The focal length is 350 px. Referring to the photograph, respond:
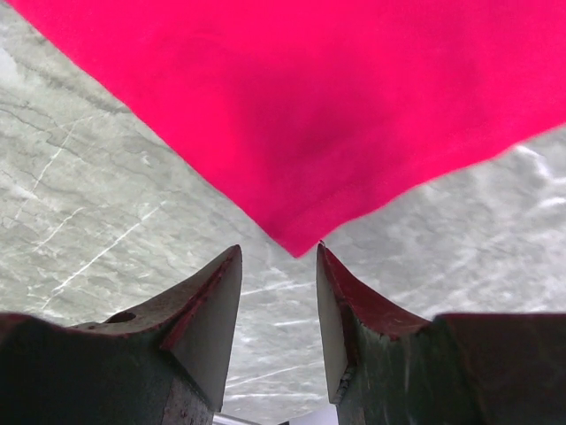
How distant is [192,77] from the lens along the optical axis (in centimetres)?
11.8

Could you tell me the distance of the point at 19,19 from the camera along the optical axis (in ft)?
0.329

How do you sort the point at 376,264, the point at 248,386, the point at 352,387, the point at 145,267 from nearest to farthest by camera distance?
the point at 352,387
the point at 145,267
the point at 376,264
the point at 248,386

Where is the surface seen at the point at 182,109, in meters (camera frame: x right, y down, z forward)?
(-0.039, -0.037, 0.125)

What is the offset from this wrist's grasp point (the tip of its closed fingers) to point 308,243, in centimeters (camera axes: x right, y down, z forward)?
(1.5, -0.2, 3.5)

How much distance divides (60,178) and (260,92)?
87 mm

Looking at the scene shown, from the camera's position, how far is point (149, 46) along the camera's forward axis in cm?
11.0

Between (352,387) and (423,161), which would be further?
(423,161)

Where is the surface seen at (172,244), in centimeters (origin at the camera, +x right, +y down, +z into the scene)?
(-5.8, 1.7, 17.2)

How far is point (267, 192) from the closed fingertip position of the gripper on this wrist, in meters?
0.028

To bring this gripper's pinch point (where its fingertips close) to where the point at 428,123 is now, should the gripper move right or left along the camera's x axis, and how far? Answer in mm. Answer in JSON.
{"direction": "right", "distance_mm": 63}

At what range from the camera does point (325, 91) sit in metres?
0.129

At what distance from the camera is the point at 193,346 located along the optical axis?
8.0 cm

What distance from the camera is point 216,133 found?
134mm

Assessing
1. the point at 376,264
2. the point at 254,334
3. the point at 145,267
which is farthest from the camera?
the point at 254,334

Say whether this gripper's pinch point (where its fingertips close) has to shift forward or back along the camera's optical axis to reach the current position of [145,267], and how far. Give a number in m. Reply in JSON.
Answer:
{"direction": "forward", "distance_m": 0.032}

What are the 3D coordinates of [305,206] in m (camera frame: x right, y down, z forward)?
(0.007, -0.002, 0.166)

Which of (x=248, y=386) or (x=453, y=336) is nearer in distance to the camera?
(x=453, y=336)

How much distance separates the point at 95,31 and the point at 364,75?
0.089 m

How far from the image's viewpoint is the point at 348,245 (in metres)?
0.194

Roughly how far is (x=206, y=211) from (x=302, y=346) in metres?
0.159

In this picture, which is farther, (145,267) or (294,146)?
(145,267)

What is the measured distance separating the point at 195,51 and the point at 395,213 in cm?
12.2

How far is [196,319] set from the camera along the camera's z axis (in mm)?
83

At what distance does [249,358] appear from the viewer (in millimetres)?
269

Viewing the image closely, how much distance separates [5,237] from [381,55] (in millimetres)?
176

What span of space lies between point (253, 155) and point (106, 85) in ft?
0.189
